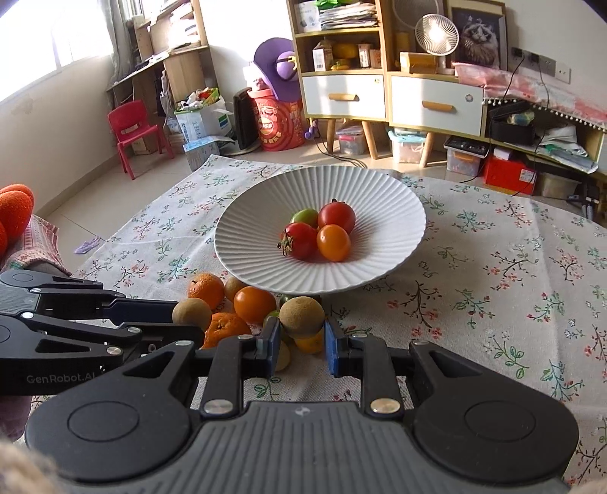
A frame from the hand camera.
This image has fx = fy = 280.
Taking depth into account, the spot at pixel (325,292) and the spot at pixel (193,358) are 0.126 m apart.
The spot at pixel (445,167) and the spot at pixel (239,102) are 1.017 m apart.
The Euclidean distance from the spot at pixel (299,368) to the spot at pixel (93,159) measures 2.536 m.
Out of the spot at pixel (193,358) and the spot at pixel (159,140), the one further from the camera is the spot at pixel (159,140).
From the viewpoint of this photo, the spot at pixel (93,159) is 1.798 m away.
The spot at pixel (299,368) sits 0.199 m from the camera.
